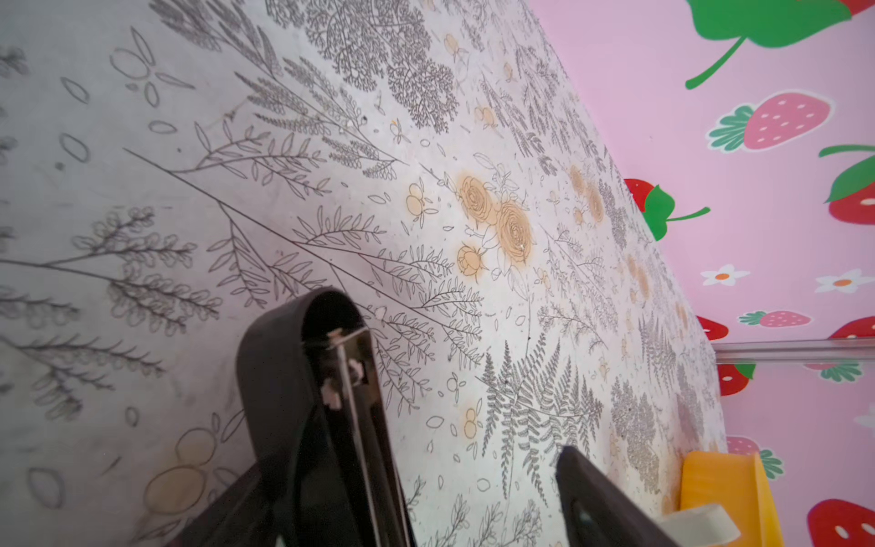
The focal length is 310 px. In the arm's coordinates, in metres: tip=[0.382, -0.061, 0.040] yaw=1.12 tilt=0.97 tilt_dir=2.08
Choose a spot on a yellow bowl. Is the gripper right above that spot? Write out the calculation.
Yellow bowl: at (724, 479)
Where the gripper would land: (366, 446)
Gap right in the image ~ 0.428 m
Gap up in the image ~ -0.077 m
Image right, in the arm's axes = (cos(yaw), sin(yaw)) = (cos(1.12), sin(1.12)) = (0.436, 0.900)
Image up, in the arm's axes = (-sin(yaw), cos(yaw)) = (-0.900, 0.436)
Move = gap right * image right + gap up * image up = 0.428 * (0.436, 0.900) + (-0.077) * (-0.900, 0.436) = (0.256, 0.352) m
Goal = tip + move = (0.382, -0.061) + (0.256, 0.352) = (0.638, 0.291) m
Distance to move = sqrt(0.256**2 + 0.352**2) = 0.435 m
Lined up (within 0.02 m)? 0.435 >= 0.02, so no
